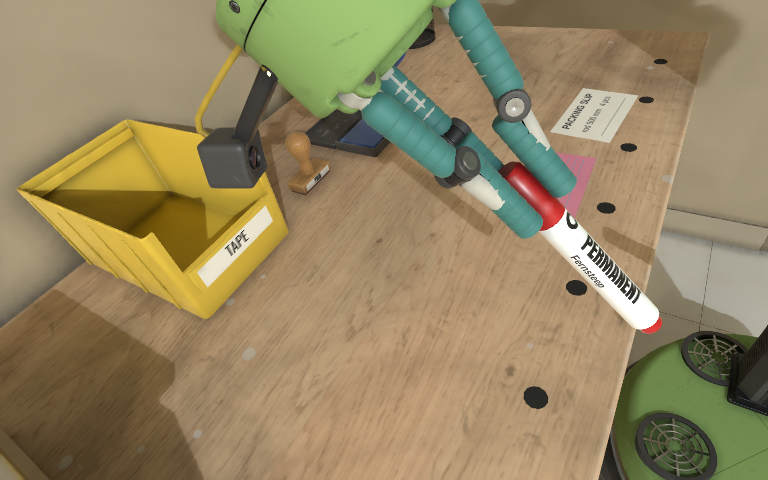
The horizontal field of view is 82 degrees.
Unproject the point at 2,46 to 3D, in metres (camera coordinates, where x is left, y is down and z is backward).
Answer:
(0.401, -0.203, -0.462)

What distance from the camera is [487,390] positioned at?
1.180ft

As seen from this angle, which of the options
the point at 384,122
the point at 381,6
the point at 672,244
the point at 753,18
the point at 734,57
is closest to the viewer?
the point at 381,6

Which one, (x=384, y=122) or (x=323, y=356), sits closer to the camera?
(x=384, y=122)

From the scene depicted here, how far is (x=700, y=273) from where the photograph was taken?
1.414 metres

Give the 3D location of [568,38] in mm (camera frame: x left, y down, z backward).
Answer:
(-331, -361, -789)

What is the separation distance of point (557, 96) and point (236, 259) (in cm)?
51.4

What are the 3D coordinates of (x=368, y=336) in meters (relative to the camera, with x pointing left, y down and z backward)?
(0.015, 0.091, -0.416)

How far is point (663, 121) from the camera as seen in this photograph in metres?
0.570

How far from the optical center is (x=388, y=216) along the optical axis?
53.3 cm

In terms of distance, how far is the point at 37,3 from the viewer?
0.477m

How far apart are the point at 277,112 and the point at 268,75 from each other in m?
0.646

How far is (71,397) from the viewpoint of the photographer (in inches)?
16.79

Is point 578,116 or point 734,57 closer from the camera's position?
point 578,116

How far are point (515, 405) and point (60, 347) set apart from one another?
1.546ft

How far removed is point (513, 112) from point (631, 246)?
1.063 ft

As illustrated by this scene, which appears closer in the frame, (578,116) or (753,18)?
(578,116)

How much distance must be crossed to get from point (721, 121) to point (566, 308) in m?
1.221

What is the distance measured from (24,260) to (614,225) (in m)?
0.678

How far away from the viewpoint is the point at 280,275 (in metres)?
0.494

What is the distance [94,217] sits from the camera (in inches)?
22.00

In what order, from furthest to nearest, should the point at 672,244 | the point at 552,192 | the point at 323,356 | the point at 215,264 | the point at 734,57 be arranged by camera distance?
the point at 672,244
the point at 734,57
the point at 215,264
the point at 323,356
the point at 552,192

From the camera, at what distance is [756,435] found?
861mm
